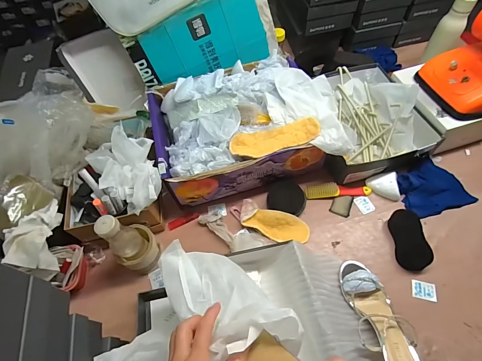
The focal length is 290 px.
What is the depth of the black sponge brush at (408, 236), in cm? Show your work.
Edges: (396, 210), (420, 270)
Real size across the line of sight: about 14.5 cm
Apparent size = sqrt((420 - 396)^2 + (270 - 210)^2) = 65 px
Distance = focal length * real size / apparent size = 290 * 14.5 / 65 = 64.7 cm
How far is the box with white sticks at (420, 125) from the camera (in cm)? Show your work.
Edges: (367, 64), (367, 178)
Real size across the line of sight: about 30.5 cm
Apparent size = 178 - 64 = 114 px
Distance = focal length * real size / apparent size = 290 * 30.5 / 114 = 77.6 cm
